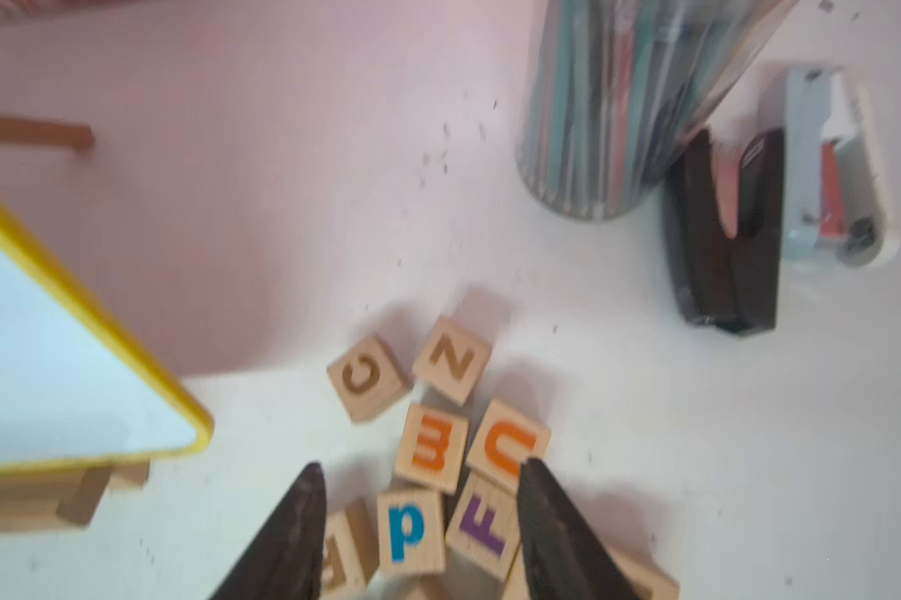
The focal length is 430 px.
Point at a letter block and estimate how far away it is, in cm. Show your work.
Pixel: (436, 430)
Opposite edges: (401, 440), (463, 457)
Span in pixels = √((463 − 401)² + (457 − 440)²) = 64 px
Real span ≈ 3.0 cm
Distance from the camera = focal length × real span ÷ span in pixels = 430 × 3.0 ÷ 64 = 20.2 cm
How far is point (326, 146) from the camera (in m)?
0.30
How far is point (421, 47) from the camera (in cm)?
31.6
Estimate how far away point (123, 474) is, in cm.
23.2
